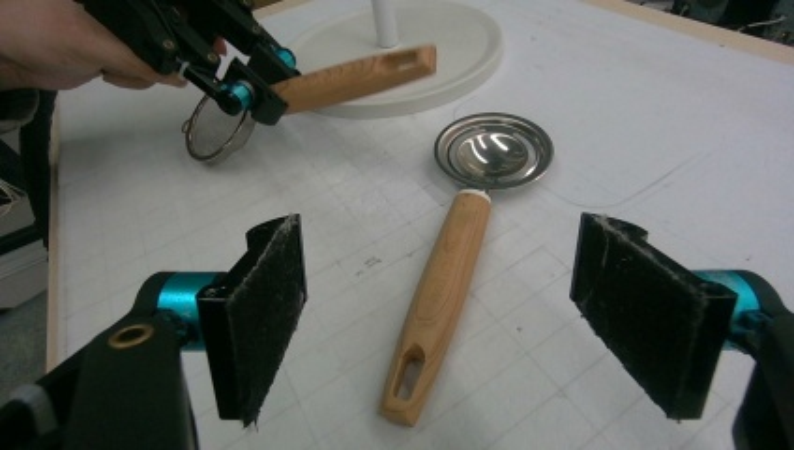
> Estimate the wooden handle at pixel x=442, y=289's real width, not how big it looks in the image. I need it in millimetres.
21 millimetres
